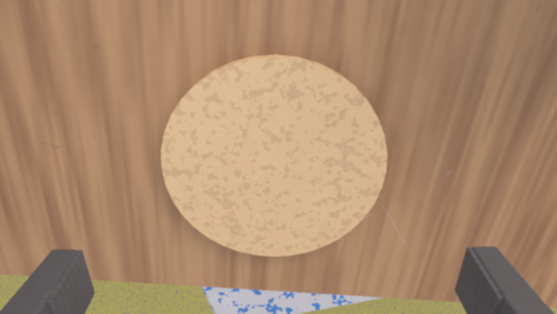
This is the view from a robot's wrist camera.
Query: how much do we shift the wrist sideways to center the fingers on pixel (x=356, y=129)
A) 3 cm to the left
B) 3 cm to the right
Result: B)
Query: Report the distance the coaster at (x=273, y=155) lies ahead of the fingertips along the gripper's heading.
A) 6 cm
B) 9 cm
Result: A)
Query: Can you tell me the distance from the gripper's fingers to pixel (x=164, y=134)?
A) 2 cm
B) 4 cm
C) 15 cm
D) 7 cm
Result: D)
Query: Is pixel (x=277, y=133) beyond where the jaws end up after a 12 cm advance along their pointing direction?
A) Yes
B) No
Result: B)
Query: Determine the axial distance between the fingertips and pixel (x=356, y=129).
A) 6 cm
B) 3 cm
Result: A)
